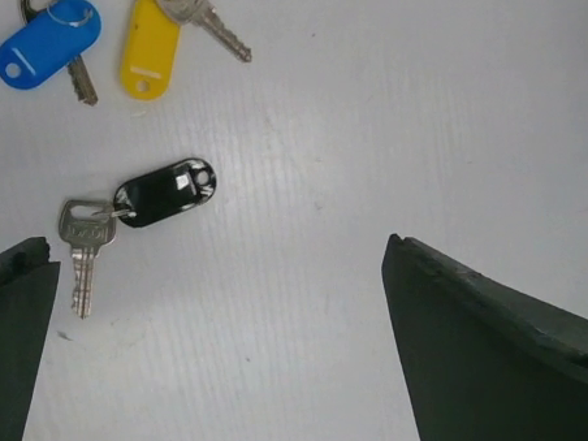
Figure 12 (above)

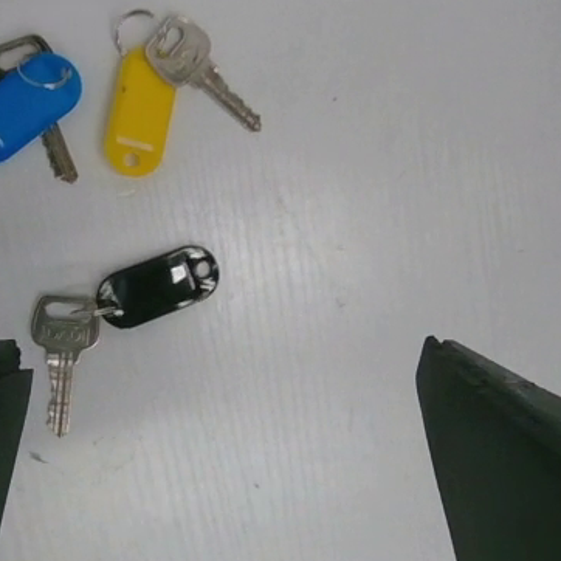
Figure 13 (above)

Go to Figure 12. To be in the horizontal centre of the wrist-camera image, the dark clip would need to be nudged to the right.
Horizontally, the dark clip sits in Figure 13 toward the left.
